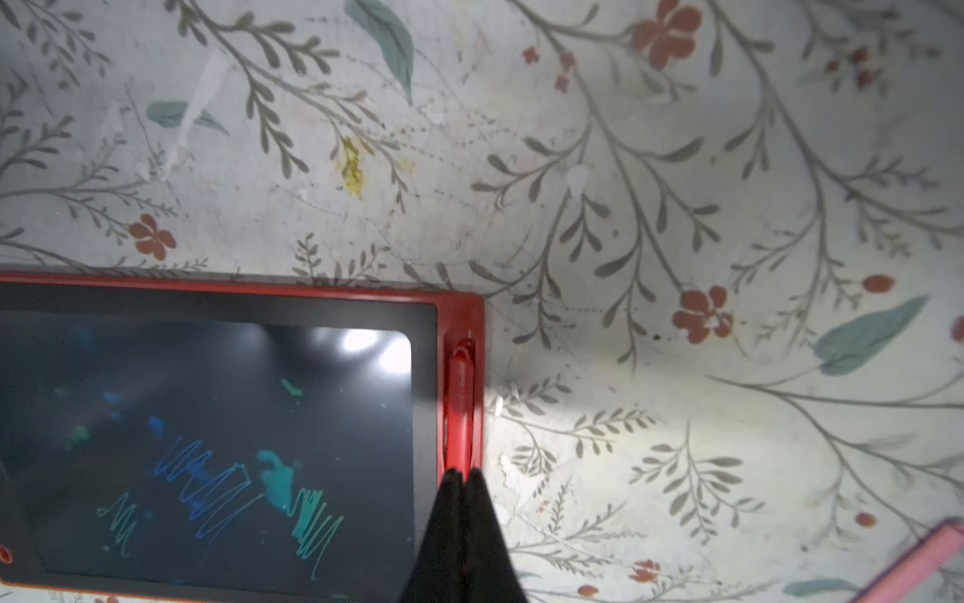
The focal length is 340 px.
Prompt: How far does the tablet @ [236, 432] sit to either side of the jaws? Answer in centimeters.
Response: The left/right displacement of the tablet @ [236, 432] relative to the tool tip is 8.6 cm left.

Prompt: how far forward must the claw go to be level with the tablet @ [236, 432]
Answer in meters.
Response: Ignoring sideways offset, the tablet @ [236, 432] is ahead of the fingertips along the gripper's axis by 0.028 m.

